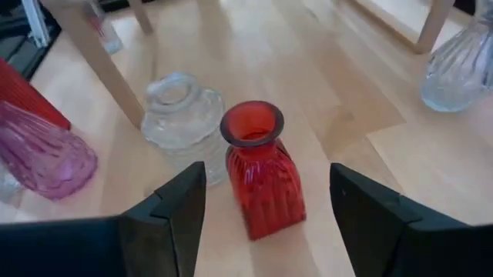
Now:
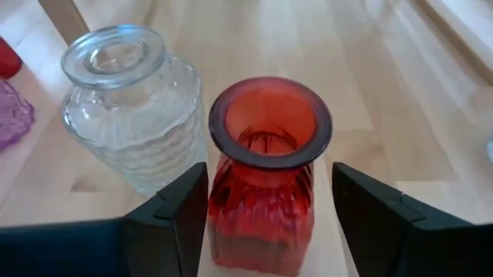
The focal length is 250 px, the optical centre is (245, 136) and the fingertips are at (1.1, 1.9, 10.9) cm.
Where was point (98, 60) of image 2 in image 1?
[164, 97]
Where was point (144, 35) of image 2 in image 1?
[185, 78]
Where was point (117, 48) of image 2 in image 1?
[173, 89]
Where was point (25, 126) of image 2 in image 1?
[94, 165]
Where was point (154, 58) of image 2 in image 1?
[196, 90]
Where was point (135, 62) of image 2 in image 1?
[185, 95]
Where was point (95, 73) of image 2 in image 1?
[164, 105]
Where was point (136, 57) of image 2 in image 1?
[185, 92]
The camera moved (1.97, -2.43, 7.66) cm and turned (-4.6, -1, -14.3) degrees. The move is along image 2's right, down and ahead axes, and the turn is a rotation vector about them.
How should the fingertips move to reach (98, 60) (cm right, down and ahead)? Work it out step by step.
Match in image 1: (164, 97)
Lens distortion: small
Without the rotation = (164, 97) rotated by (4.6, 1, 14.3) degrees = (182, 58)
Disparity in x = 182 - 98 = 84 px
Pixels from centre = 182 - 245 = -63 px
Depth = (focal length · move right - pixels from centre · move ahead) / disparity = (250 · 1.97 - (-63) · 7.66) / 84 = (492.5 - (-482.58)) / 84 = 975.08 / 84 = 11.6 cm
Right of the camera = (x - centre x) · depth / focal length = (98 - 245) · 11.6 / 250 = -6.8 cm
Down from the camera = (y - centre y) · depth / focal length = (60 - 136) · 11.6 / 250 = -3.5 cm
Offset = (right, down, depth) - fingertips = (-6.8, -3.5, 11.6) - (1.1, 1.9, 10.9) = (-7.9, -5.4, 0.7) cm
Would closing now pinch that exact spot? no
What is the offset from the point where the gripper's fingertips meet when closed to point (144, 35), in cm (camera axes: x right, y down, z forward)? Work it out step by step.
Match in image 1: (185, 78)
Lens distortion: small
Without the rotation = (185, 78) rotated by (4.6, 1, 14.3) degrees = (207, 44)
Disparity in x = 207 - 144 = 63 px
Pixels from centre = 207 - 245 = -38 px
Depth = (focal length · move right - pixels from centre · move ahead) / disparity = (250 · 1.97 - (-38) · 7.66) / 63 = (492.5 - (-291.08)) / 63 = 783.58 / 63 = 12.4 cm
Right of the camera = (x - centre x) · depth / focal length = (144 - 245) · 12.4 / 250 = -5.0 cm
Down from the camera = (y - centre y) · depth / focal length = (35 - 136) · 12.4 / 250 = -5.0 cm
Offset = (right, down, depth) - fingertips = (-5.0, -5.0, 12.4) - (1.1, 1.9, 10.9) = (-6.1, -6.9, 1.5) cm
Would closing now pinch that exact spot? no
